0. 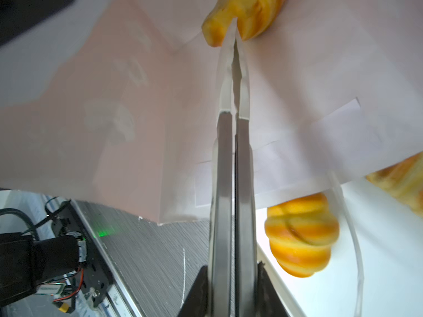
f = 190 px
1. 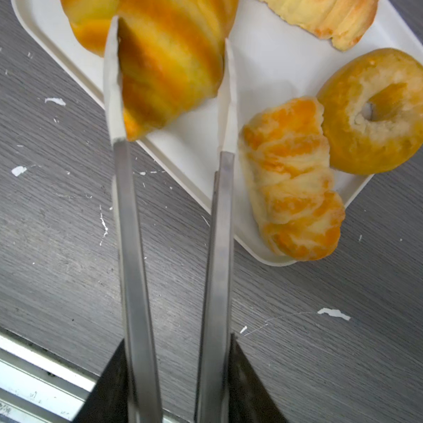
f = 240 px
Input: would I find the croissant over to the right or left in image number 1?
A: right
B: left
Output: A
